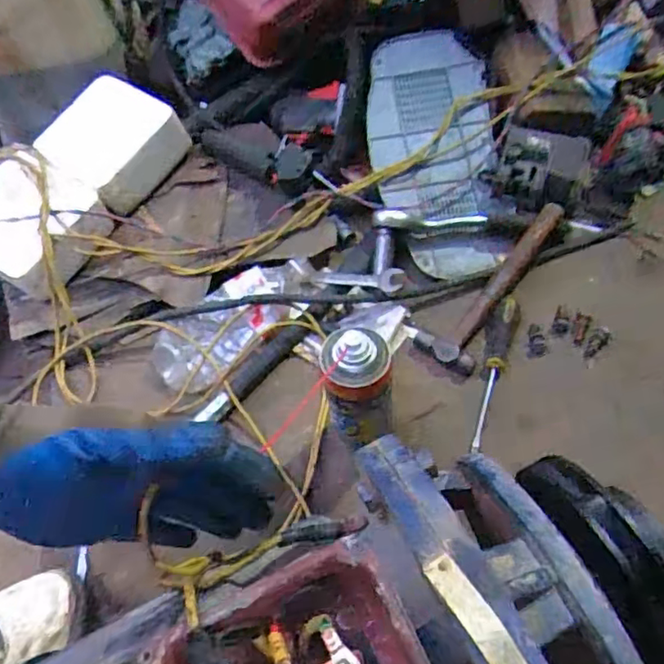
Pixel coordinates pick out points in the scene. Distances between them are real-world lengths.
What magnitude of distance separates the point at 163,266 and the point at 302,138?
0.862 feet

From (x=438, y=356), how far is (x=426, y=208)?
206 mm

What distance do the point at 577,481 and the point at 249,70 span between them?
0.700 meters

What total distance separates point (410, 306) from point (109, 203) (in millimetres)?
405

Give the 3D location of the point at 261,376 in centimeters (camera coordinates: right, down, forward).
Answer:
(-8.5, 5.4, 72.4)

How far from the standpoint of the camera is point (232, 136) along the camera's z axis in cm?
81.8

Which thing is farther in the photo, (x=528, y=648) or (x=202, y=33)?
(x=202, y=33)

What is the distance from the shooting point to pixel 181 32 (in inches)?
33.39

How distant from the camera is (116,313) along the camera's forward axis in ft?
2.491

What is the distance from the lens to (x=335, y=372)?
1.691ft

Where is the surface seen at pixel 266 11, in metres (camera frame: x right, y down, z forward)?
(-0.087, -0.421, 0.789)

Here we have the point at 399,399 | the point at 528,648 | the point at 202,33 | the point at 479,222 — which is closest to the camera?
the point at 528,648

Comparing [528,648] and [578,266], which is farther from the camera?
[578,266]

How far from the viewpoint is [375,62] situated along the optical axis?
0.799m

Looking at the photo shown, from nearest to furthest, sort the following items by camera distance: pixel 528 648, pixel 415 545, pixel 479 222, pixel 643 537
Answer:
pixel 528 648, pixel 415 545, pixel 643 537, pixel 479 222

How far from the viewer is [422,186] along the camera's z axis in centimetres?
76.9

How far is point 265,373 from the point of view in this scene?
0.726 metres

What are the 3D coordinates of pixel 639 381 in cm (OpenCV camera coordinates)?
(33.3, 5.3, 64.9)

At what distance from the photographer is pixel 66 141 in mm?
965

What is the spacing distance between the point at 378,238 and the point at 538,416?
27.7 cm

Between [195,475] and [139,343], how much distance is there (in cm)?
42.9

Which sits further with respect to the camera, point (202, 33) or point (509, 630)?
point (202, 33)

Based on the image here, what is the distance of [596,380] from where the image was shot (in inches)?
25.84
